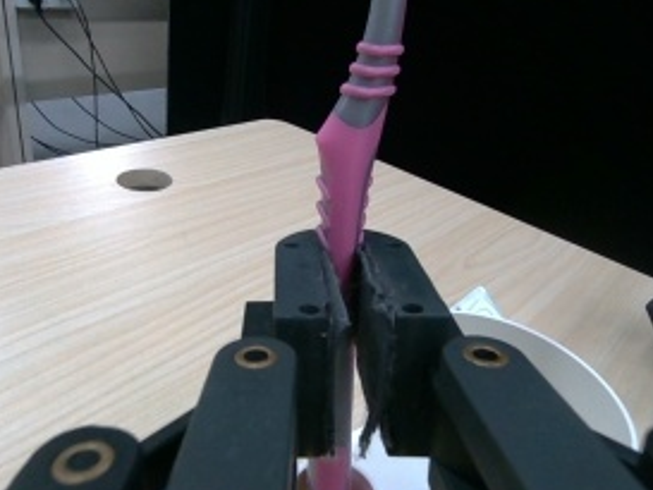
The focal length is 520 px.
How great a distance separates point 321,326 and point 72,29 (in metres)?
1.665

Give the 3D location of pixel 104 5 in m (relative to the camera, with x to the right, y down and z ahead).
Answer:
(-0.652, -0.702, 1.467)

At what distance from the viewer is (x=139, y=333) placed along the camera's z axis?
11.52 inches

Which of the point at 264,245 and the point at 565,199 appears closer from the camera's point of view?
the point at 264,245

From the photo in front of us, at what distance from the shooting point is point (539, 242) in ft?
1.598

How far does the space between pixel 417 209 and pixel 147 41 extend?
1441mm

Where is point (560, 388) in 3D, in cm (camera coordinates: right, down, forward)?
(8.1, 5.0, 18.6)

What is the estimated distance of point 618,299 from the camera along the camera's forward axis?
16.59 inches

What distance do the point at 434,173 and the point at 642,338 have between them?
49.4cm

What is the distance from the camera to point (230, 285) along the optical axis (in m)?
0.349

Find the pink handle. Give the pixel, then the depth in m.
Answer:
(340, 206), 0.094 m

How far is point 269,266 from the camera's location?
1.235ft

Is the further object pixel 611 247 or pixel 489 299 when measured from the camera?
pixel 611 247

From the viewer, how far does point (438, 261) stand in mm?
423

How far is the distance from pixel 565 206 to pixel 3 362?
68.0 centimetres

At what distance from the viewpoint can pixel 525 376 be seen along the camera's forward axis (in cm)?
6.6

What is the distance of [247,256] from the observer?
1.258 ft

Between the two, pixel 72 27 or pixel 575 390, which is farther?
pixel 72 27
